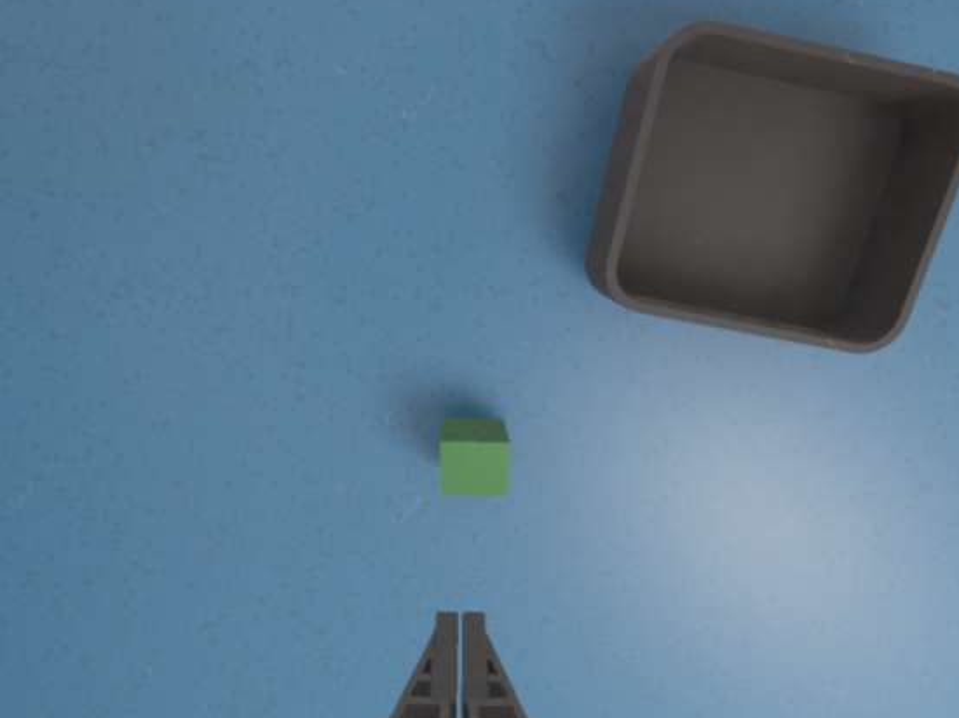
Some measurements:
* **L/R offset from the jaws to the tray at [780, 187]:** 5.2 inches to the right.
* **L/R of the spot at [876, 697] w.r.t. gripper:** Right.
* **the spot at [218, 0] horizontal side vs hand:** Left.
